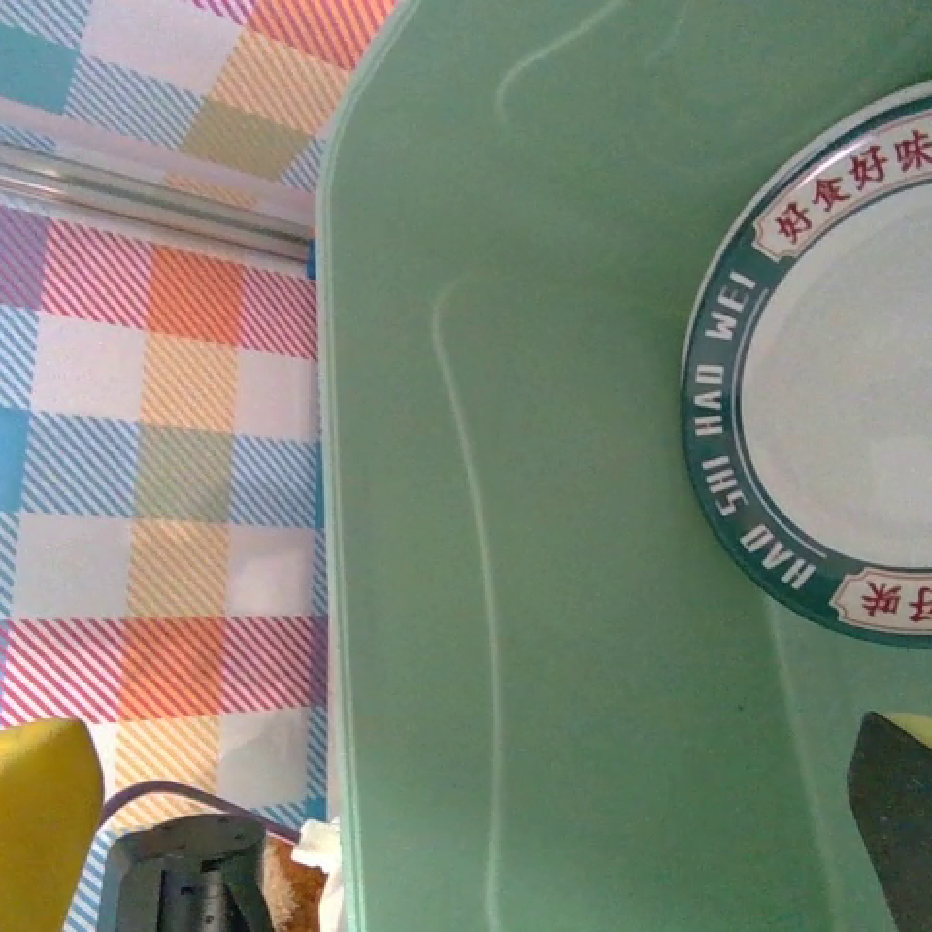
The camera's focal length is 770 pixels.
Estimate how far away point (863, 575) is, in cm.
25.9
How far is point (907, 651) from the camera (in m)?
0.27
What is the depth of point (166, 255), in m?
0.72
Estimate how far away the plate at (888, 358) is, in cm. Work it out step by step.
Physical span ≈ 18.4 cm
Opposite edges: (887, 99), (887, 639)
Span in the image = 639 - 99 = 540 px
Distance = focal length × physical span / span in the image = 770 × 18.4 / 540 = 26.2 cm
